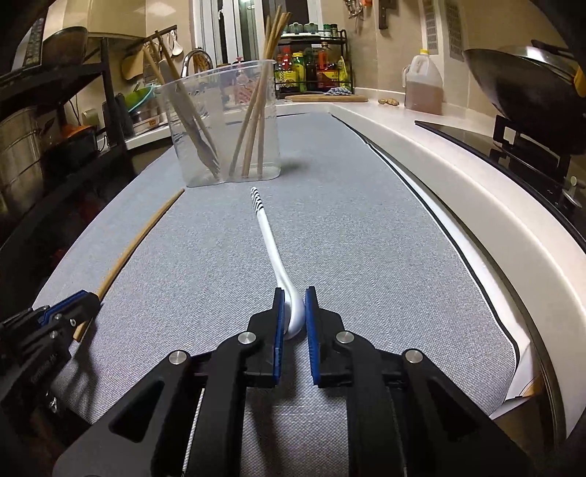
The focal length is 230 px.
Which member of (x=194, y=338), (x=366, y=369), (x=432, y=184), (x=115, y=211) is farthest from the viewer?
(x=115, y=211)

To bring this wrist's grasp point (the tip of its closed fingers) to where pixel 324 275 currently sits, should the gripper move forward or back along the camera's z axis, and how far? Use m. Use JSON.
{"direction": "forward", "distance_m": 0.021}

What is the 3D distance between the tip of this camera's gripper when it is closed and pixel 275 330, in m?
0.047

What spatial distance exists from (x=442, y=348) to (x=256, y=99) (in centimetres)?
28.8

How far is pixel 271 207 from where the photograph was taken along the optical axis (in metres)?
0.226

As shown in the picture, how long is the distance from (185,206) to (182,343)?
18.0 cm

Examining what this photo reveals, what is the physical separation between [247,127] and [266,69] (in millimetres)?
77

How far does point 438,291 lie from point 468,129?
0.530m

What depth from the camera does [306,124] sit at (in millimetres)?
529

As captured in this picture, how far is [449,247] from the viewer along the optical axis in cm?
15.5

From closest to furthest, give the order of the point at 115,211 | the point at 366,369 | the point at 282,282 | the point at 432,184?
the point at 366,369
the point at 282,282
the point at 432,184
the point at 115,211

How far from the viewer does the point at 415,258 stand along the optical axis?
0.502 feet

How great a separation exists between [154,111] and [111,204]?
109.0cm

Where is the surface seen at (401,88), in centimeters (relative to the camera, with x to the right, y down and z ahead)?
(44.0, -61.2, 67.9)

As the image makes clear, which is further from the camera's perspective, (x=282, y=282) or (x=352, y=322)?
(x=282, y=282)

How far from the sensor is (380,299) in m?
0.130

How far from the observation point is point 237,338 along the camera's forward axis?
0.076m

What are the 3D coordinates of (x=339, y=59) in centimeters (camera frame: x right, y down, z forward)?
(24.0, -92.8, 85.9)

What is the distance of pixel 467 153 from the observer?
0.688 ft

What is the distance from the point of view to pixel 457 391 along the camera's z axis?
43 mm

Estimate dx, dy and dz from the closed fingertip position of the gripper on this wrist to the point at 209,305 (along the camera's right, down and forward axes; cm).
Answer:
(-5.5, 0.6, 0.6)

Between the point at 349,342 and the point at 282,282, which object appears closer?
the point at 349,342

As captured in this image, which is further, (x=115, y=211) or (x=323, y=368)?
(x=115, y=211)

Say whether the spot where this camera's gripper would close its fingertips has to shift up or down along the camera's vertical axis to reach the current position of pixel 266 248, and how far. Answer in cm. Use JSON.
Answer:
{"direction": "up", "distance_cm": 3.0}

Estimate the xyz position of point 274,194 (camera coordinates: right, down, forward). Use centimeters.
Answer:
(-2.0, -5.1, 24.7)

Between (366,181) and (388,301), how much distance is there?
170 mm

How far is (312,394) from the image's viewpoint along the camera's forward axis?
0.090 meters
